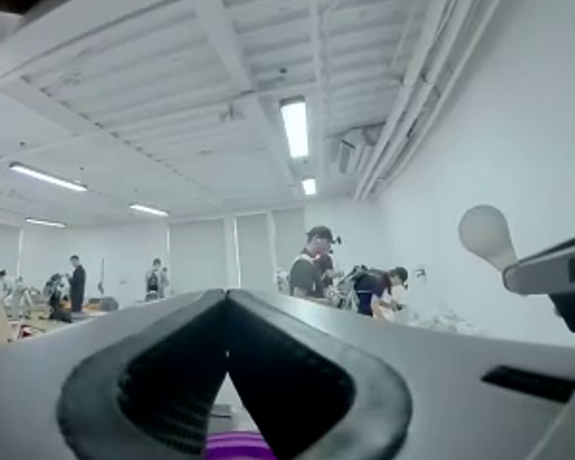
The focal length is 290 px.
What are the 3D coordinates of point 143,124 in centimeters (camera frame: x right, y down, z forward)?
(-135.9, -96.6, 237.1)

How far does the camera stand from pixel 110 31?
1.015 m

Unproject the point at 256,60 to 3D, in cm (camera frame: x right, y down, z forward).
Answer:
(-18.9, -122.3, 185.4)

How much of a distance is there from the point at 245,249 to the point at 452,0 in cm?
452.2

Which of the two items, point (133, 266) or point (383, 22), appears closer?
point (383, 22)

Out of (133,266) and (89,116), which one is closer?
(89,116)

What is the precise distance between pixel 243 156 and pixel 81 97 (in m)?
2.208

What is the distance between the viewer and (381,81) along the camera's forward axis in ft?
7.888

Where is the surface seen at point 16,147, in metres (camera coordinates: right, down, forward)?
(-3.102, -0.774, 2.335)

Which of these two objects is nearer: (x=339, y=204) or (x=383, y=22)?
(x=383, y=22)

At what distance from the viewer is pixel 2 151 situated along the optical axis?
7.731 ft

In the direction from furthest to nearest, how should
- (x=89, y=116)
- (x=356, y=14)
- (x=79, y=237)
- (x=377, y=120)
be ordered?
1. (x=79, y=237)
2. (x=377, y=120)
3. (x=89, y=116)
4. (x=356, y=14)

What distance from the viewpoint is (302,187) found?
4603mm

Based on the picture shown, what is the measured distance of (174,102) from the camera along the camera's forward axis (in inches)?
86.77

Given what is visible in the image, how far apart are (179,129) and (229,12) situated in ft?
5.338

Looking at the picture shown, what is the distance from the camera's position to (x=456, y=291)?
301.2cm

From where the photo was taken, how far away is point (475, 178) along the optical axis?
2.224 metres

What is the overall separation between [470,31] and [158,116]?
246.6 cm

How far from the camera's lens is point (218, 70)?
6.120ft

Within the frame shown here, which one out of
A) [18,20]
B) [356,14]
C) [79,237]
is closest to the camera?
[18,20]

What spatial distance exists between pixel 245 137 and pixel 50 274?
16.395ft

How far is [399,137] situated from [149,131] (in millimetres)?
2669

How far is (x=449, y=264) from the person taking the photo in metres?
3.110
